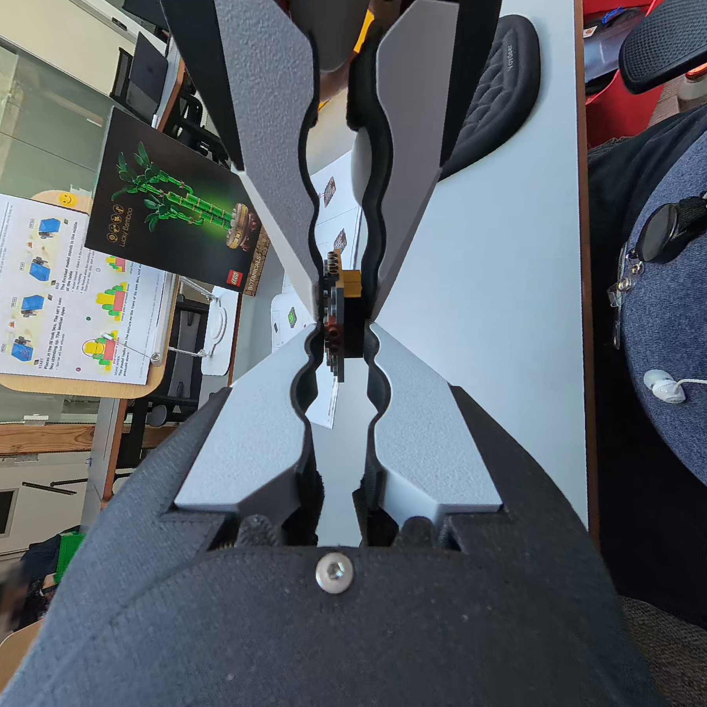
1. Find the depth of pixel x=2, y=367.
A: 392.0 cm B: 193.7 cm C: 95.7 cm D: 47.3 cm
D: 47.3 cm
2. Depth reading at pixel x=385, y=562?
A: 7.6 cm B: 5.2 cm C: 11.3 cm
B: 5.2 cm
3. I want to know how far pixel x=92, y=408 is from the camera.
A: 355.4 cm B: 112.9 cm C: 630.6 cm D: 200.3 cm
A: 355.4 cm
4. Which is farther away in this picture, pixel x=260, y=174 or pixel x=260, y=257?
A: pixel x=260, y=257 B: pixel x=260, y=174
A: pixel x=260, y=257
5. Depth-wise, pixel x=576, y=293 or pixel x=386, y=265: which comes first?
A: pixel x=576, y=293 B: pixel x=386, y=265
B: pixel x=386, y=265
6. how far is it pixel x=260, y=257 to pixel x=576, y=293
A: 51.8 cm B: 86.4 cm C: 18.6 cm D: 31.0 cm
A: 51.8 cm
